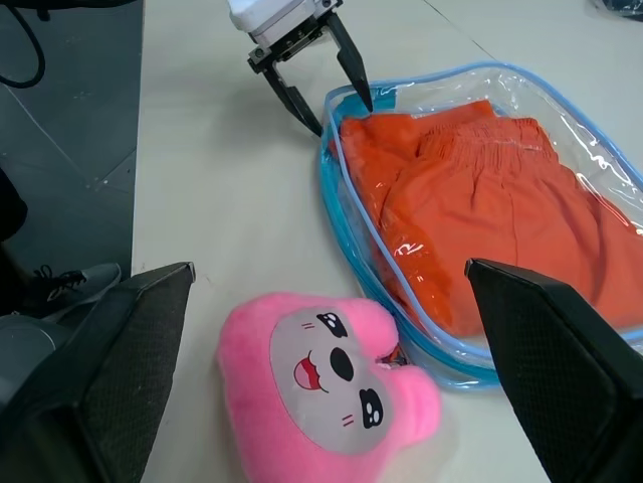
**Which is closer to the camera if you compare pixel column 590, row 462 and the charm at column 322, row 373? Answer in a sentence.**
Of pixel column 590, row 462 and the charm at column 322, row 373, the shallower in depth is pixel column 590, row 462.

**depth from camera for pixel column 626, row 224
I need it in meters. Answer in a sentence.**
Relative to the camera, pixel column 626, row 224 sits at a depth of 0.251 m.

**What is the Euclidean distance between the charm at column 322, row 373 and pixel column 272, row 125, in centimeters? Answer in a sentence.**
The actual distance between the charm at column 322, row 373 and pixel column 272, row 125 is close to 24.2 cm.

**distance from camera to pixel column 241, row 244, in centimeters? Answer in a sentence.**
The camera sees pixel column 241, row 244 at a depth of 27.7 cm.

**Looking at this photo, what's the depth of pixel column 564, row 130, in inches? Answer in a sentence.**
Relative to the camera, pixel column 564, row 130 sits at a depth of 12.2 in.

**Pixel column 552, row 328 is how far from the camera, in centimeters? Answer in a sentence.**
Pixel column 552, row 328 has a depth from the camera of 6.8 cm.

